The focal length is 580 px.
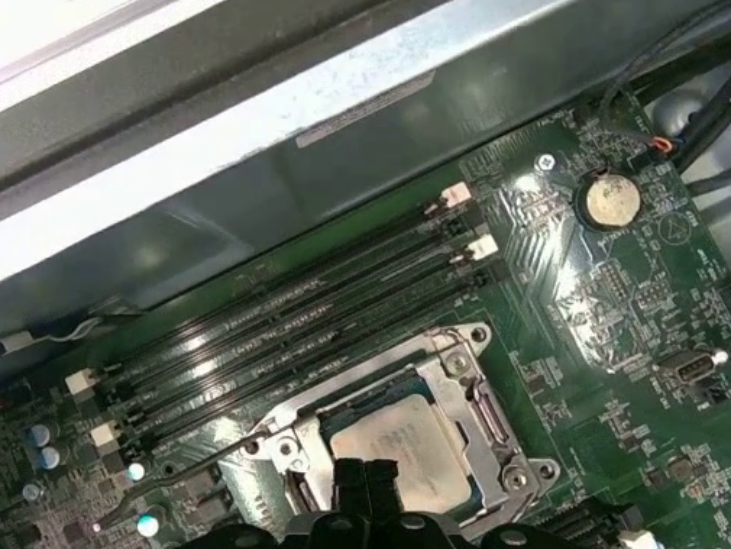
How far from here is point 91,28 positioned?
24.1 centimetres

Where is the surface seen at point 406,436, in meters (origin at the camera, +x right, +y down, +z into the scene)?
(0.014, 0.058, 0.207)

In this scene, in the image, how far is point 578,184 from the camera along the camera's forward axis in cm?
22.2

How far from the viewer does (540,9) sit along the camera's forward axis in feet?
0.232

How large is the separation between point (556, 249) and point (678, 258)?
46 mm

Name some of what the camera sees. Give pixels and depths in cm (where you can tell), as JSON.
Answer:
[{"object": "case wall", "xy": [304, 187]}, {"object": "cpu", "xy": [411, 445], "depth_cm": 20.7}]

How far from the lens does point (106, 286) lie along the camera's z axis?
6.55 inches

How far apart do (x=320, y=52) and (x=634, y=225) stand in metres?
0.188

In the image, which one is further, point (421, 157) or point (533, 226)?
point (533, 226)

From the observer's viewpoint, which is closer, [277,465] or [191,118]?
[191,118]

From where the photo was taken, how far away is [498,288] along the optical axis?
21.9cm

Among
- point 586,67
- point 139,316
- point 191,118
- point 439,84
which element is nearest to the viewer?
point 191,118

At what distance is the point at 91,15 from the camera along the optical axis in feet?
0.791

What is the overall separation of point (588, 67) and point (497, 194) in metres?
0.054

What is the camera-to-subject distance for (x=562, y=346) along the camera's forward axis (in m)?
0.220

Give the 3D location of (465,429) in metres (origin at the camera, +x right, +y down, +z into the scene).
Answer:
(0.035, 0.055, 0.209)

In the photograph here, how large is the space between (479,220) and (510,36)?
138 millimetres

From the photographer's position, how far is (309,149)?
0.121m
